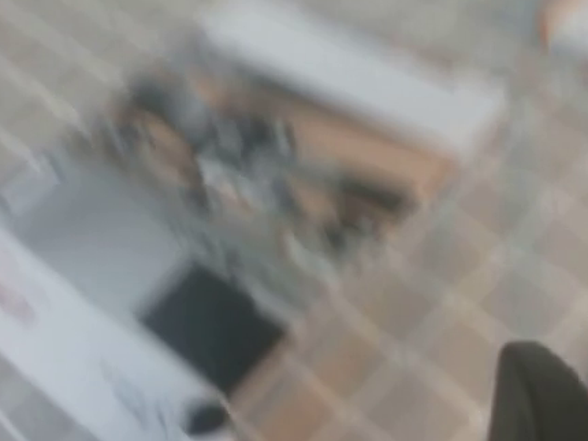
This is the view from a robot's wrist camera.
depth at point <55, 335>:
0.432 metres
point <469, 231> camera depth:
0.432 metres
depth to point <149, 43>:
0.559 metres
